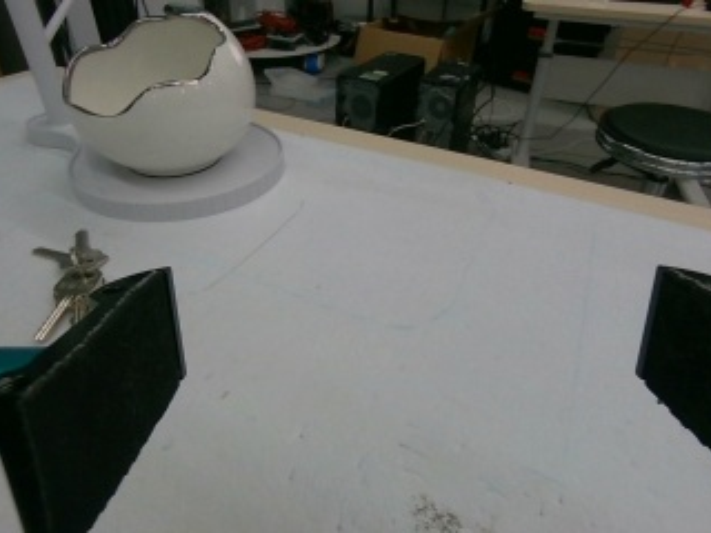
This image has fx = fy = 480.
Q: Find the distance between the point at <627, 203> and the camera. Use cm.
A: 38.5 centimetres.
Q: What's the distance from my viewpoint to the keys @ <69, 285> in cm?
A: 27.6 centimetres.
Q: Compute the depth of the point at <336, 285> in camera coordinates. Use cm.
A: 29.2 centimetres.
